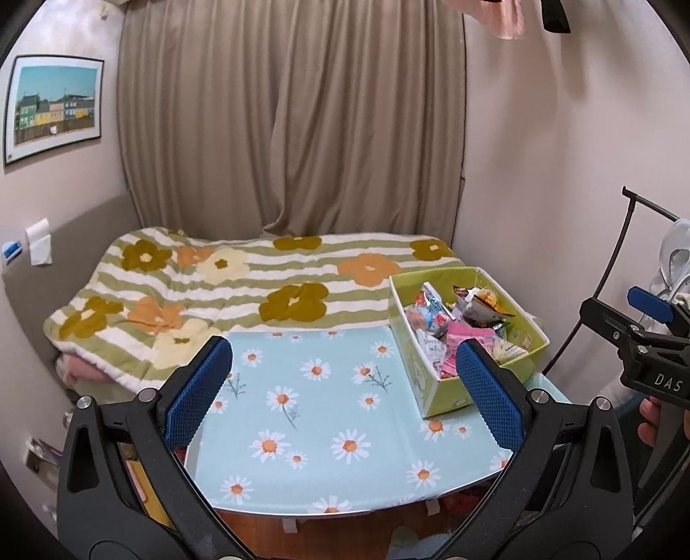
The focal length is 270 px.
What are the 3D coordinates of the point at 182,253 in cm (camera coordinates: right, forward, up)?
(-90.5, 127.8, 5.6)

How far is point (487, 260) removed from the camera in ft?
4.306

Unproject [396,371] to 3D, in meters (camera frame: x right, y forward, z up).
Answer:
(0.104, 0.506, -0.222)

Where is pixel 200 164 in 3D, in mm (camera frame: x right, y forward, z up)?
(-894, 1386, 608)

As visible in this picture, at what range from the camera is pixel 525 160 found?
942mm

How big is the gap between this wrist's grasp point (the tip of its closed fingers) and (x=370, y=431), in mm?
358

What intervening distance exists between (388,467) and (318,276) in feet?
3.025

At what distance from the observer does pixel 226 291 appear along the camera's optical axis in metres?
1.045

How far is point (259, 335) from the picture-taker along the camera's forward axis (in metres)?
0.588

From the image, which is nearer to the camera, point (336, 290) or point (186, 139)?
point (336, 290)

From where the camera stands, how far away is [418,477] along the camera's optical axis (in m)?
0.297

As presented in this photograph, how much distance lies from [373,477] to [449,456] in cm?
12.8

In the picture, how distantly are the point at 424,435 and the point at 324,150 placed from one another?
4.618ft

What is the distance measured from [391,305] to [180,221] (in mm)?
1617

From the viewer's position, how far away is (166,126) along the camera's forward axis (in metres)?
1.203

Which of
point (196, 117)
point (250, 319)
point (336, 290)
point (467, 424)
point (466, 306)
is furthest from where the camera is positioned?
point (196, 117)

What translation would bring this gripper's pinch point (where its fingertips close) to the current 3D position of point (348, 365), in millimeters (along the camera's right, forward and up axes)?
(6, 390, -177)

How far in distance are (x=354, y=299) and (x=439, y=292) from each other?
45.1cm

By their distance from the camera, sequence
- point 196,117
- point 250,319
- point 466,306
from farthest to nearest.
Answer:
1. point 196,117
2. point 250,319
3. point 466,306

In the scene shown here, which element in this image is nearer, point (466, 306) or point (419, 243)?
point (466, 306)

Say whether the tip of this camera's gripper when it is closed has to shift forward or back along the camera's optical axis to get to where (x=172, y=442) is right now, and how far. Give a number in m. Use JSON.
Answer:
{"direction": "back", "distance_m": 0.076}

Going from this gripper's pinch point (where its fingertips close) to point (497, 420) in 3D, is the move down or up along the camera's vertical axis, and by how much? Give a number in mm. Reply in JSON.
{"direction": "down", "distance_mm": 21}

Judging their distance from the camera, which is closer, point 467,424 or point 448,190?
point 467,424

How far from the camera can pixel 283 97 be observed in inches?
45.77

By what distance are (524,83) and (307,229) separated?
1485 millimetres

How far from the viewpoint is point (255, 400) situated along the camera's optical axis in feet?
1.412

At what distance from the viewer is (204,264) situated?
3.937ft
